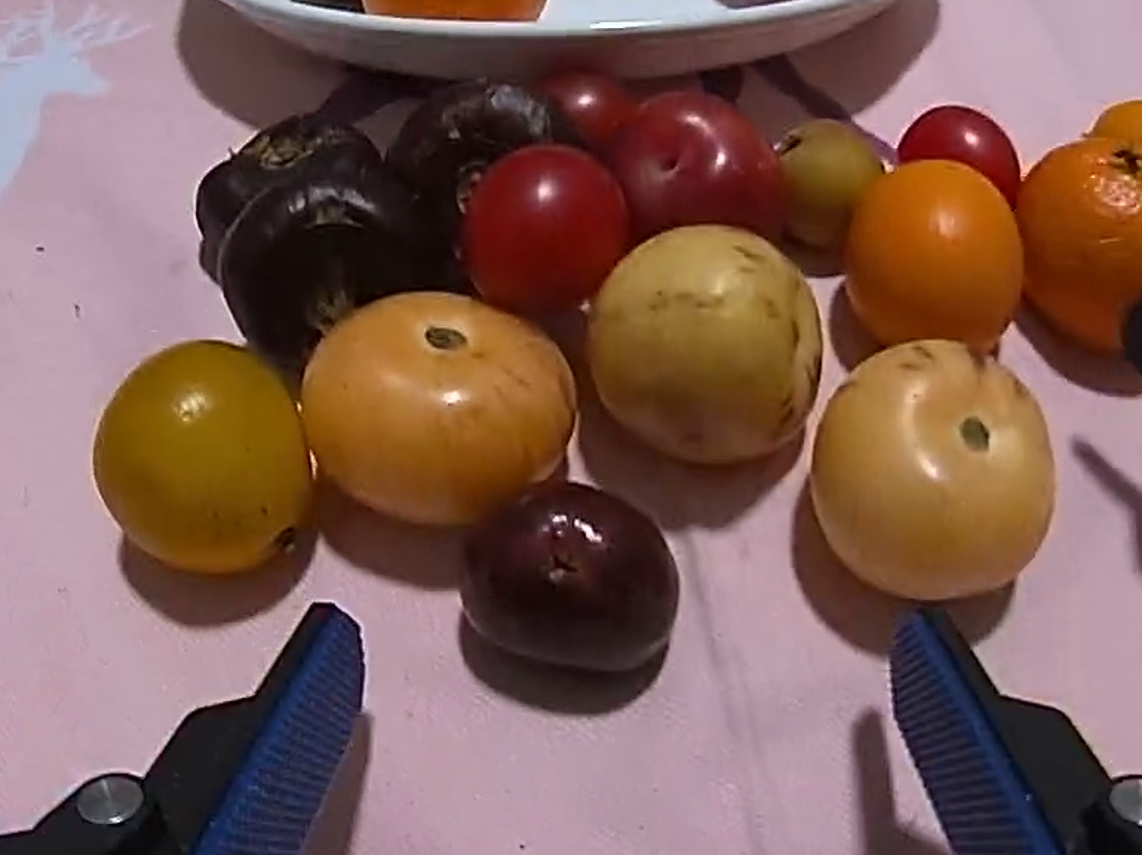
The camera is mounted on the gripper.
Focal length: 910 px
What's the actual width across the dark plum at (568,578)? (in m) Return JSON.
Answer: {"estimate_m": 0.031}
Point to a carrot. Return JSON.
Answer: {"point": null}
